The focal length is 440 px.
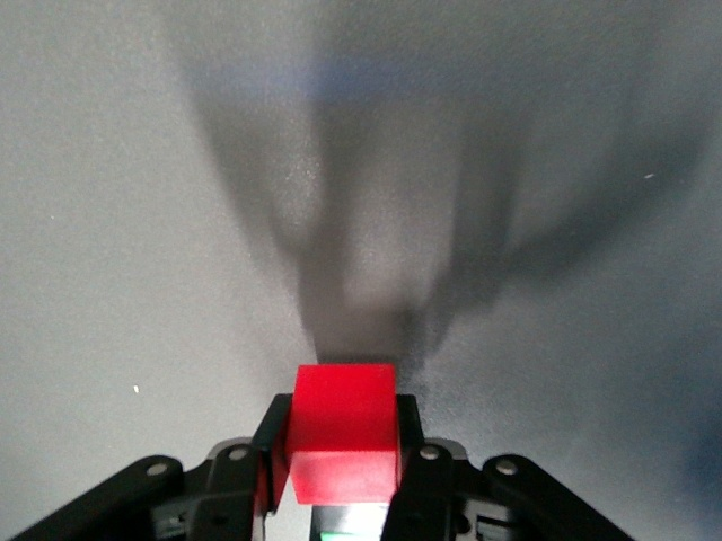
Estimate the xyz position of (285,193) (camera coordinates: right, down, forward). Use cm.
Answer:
(-2.2, -2.3, 12.6)

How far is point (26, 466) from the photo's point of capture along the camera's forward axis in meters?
0.226

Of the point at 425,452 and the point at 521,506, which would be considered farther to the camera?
the point at 425,452

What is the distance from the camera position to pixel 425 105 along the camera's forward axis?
11.0 cm

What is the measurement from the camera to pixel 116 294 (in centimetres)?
15.3

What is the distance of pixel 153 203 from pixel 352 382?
0.084 meters

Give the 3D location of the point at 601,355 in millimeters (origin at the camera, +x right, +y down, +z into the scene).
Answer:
(86, 30, 157)

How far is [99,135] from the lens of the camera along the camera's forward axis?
119 mm

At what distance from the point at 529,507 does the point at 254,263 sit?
0.333ft

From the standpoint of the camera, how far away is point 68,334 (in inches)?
6.52

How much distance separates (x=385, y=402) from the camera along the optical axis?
0.141 m

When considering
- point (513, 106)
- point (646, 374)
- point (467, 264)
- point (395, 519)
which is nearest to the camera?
point (395, 519)

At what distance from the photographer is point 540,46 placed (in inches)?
3.96

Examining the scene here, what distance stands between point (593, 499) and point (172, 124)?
0.247 m

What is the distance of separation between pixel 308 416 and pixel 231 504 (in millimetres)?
49

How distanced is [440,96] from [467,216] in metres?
0.036

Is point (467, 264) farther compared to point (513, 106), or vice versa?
point (467, 264)

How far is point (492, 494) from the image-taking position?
4.12 inches

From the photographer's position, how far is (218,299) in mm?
151

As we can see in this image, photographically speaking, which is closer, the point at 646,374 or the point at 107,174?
the point at 107,174

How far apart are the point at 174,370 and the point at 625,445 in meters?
0.193

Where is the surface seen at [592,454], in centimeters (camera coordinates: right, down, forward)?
(10.2, 8.1, 19.3)

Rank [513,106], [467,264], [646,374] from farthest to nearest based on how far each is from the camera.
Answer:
[646,374]
[467,264]
[513,106]
